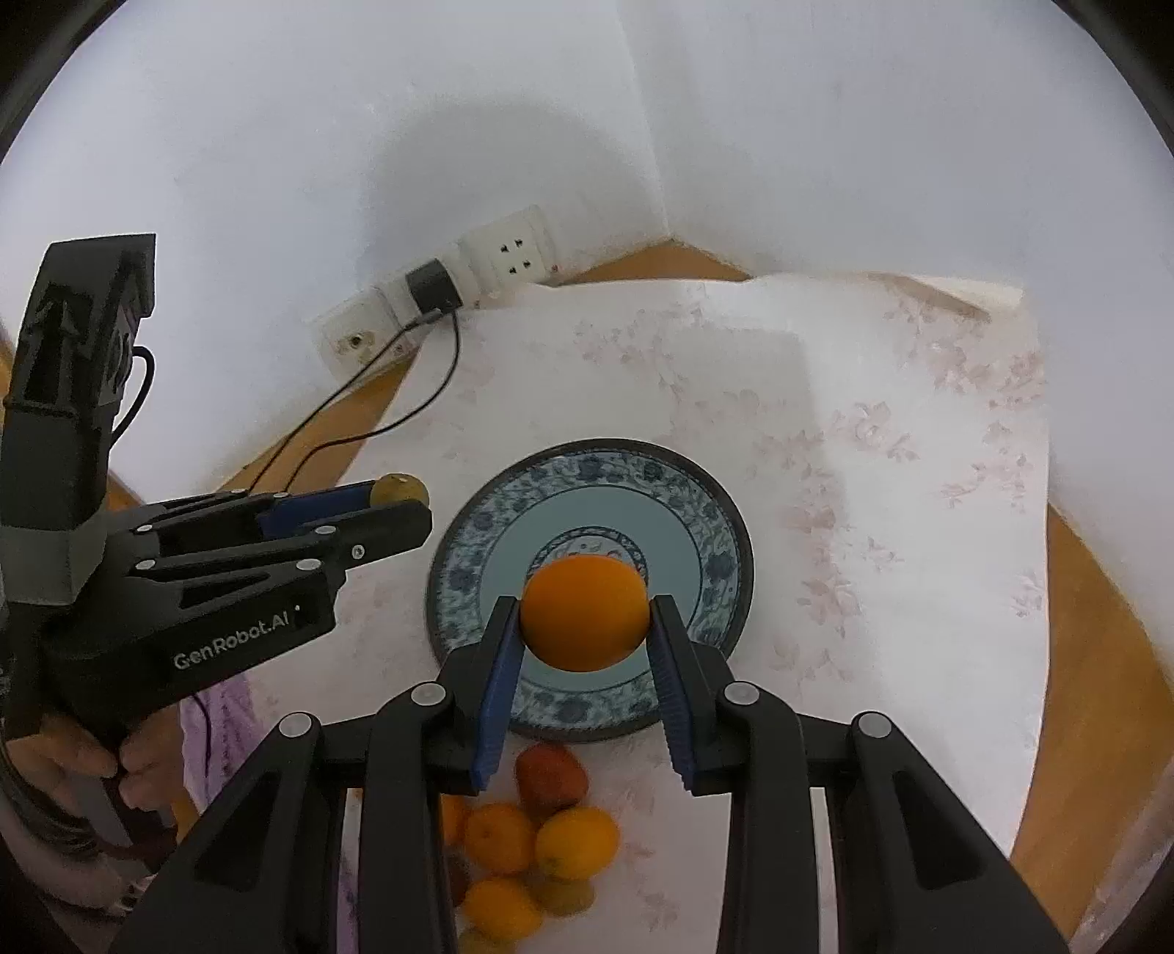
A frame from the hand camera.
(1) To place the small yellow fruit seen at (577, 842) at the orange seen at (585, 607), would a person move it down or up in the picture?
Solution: up
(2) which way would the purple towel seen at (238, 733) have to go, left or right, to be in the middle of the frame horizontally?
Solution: right
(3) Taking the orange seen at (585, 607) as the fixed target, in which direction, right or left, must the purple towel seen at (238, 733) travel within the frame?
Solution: right
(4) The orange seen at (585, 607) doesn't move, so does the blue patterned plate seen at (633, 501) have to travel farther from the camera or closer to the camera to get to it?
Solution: closer
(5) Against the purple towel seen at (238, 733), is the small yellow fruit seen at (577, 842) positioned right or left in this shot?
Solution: right
